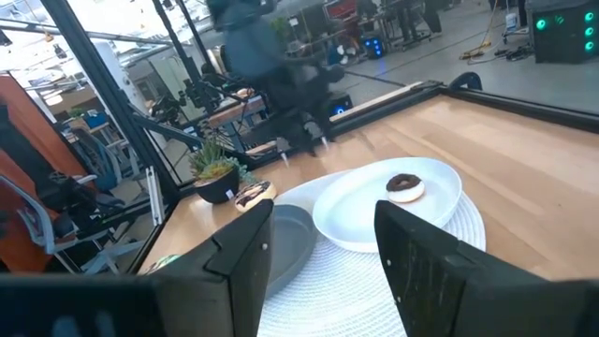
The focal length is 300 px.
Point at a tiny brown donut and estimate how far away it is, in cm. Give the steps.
Location: (404, 182)
Edges: (387, 183), (419, 183)
Size in pixels = 419 − 387 = 32 px
Actual size ≈ 4.2 cm
Distance from the camera = focal length × actual size ÷ size in pixels = 300 × 4.2 ÷ 32 = 39.4 cm
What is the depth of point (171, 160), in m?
0.816
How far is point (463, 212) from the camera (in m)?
0.348
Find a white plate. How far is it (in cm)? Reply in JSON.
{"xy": [343, 207], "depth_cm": 44.7}
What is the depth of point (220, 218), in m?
0.593
